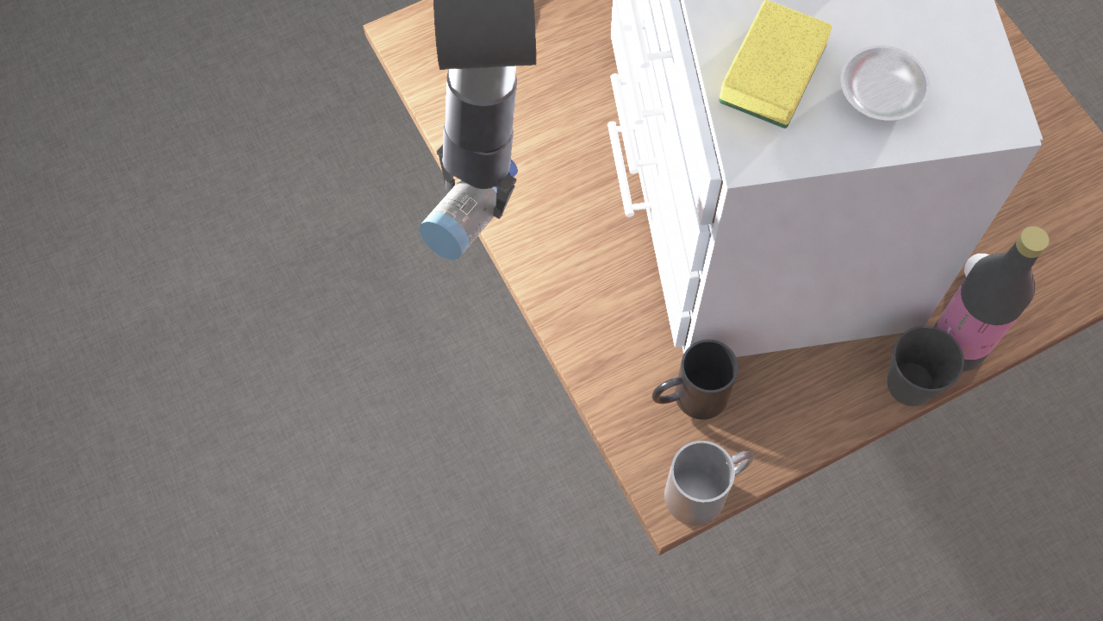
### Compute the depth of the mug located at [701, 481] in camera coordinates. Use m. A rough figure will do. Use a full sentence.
Seen from the camera, the mug located at [701, 481] lies at a depth of 1.6 metres.

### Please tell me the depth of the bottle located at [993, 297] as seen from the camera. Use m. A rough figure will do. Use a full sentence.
The bottle located at [993, 297] appears at a camera distance of 1.5 metres.

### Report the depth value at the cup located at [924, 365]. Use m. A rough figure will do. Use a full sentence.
From the viewpoint of this photo, the cup located at [924, 365] is 1.7 metres away.

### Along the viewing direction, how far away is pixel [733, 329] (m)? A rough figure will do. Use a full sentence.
Along the camera's viewing axis, pixel [733, 329] is 1.6 metres out.

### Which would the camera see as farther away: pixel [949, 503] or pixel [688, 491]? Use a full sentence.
In this photo, of pixel [949, 503] and pixel [688, 491], the more distant one is pixel [949, 503].

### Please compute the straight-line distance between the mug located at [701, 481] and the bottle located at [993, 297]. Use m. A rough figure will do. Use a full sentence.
A straight line from the mug located at [701, 481] to the bottle located at [993, 297] would be 0.4 metres long.

